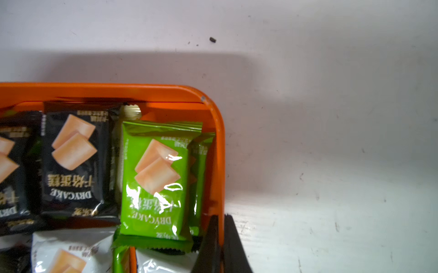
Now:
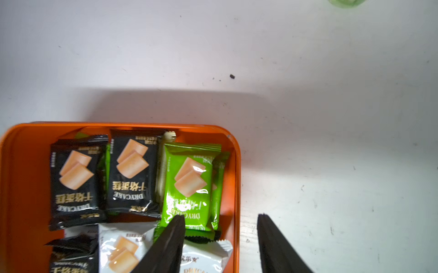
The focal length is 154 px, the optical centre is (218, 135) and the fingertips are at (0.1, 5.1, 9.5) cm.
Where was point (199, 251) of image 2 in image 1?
[170, 267]
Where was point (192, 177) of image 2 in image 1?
[160, 167]
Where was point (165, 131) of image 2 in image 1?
[122, 104]
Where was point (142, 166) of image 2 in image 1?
[89, 152]
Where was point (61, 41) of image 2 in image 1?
out of view
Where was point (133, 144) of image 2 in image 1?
[74, 121]
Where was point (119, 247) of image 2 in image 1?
[60, 265]
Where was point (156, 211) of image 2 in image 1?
[112, 214]
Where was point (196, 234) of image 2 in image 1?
[166, 246]
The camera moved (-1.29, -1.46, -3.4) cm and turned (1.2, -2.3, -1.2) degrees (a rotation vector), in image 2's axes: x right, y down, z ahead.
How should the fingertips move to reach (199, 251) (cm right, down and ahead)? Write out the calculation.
In image 1: (170, 267)
Lens distortion: small
With the camera's turn undone = (170, 267) rotated by (-1.2, 2.3, 1.2) degrees = (173, 270)
Parallax in x = 173 - 199 = -26 px
Pixels from centre = 173 - 218 = -45 px
Depth = (focal length * move right - pixels from centre * move ahead) / parallax = (154 * (-1.29) - (-45) * (-3.4)) / (-26) = (-198.66 - 153) / (-26) = -351.66 / (-26) = 13.5 cm
Right of the camera ~ -1.7 cm
Down from the camera ~ 9.6 cm
Offset = (right, down, depth) - fingertips = (-1.7, 9.6, 13.5) - (0.1, 5.1, 9.5) = (-1.8, 4.5, 4.0) cm
Would the fingertips close on that exact spot? no
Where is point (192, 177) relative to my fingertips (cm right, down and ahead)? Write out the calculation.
In image 1: (160, 167)
Lens distortion: small
With the camera's turn undone = (160, 167) rotated by (-1.2, 2.3, 1.2) degrees = (166, 169)
Parallax in x = 166 - 192 = -26 px
Pixels from centre = 166 - 218 = -52 px
Depth = (focal length * move right - pixels from centre * move ahead) / parallax = (154 * (-1.29) - (-52) * (-3.4)) / (-26) = (-198.66 - 176.8) / (-26) = -375.46 / (-26) = 14.4 cm
Right of the camera ~ -2.4 cm
Down from the camera ~ 3.7 cm
Offset = (right, down, depth) - fingertips = (-2.4, 3.7, 14.4) - (0.1, 5.1, 9.5) = (-2.5, -1.4, 4.9) cm
Would the fingertips close on that exact spot? no
